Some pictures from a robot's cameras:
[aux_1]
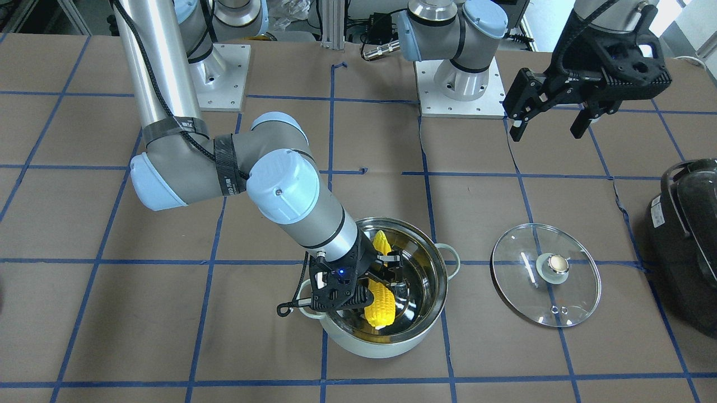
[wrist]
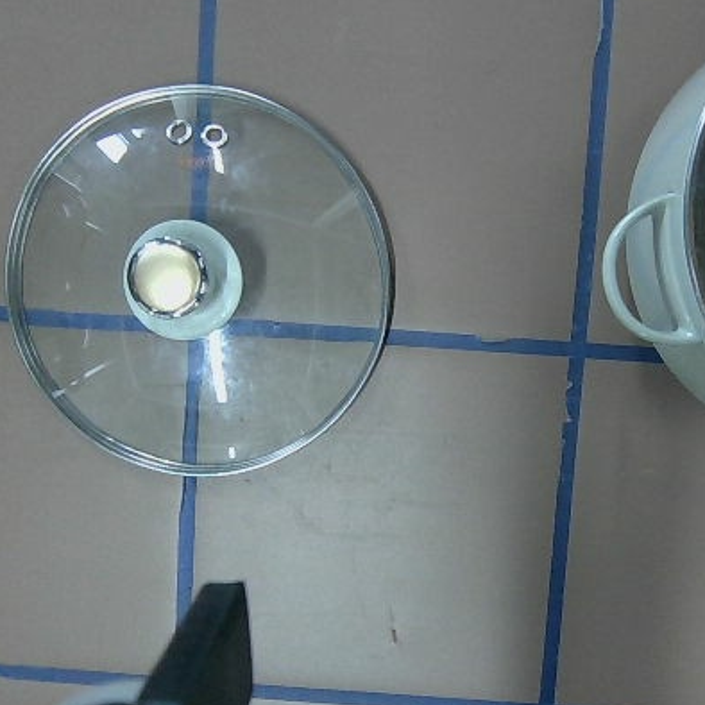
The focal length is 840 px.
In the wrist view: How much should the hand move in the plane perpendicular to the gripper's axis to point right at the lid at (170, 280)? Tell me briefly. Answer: You'd go 16.4 cm left and 4.0 cm up.
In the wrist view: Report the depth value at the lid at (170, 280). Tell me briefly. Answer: Estimated at 45.4 cm.
